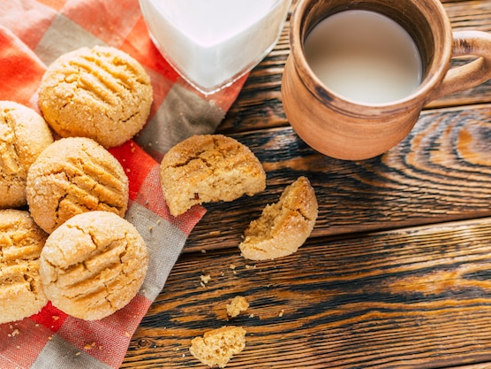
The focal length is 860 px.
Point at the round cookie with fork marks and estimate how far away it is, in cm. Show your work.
Location: (96, 95)
Edges: (39, 89), (152, 101)
Span in pixels = sqrt((152 - 39)**2 + (101 - 89)**2) = 114 px
Physical span ~ 6.0 cm
Distance from the camera = focal length * physical span / span in pixels = 860 * 6.0 / 114 = 45.3 cm
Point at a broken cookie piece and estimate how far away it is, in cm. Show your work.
Location: (208, 172)
Edges: (161, 179), (260, 164)
Span in pixels = sqrt((260 - 161)**2 + (179 - 164)**2) = 100 px
Physical span ~ 5.4 cm
Distance from the camera = focal length * physical span / span in pixels = 860 * 5.4 / 100 = 46.4 cm
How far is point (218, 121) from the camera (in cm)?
48.1
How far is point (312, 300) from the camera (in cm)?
47.0
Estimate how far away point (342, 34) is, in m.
0.438
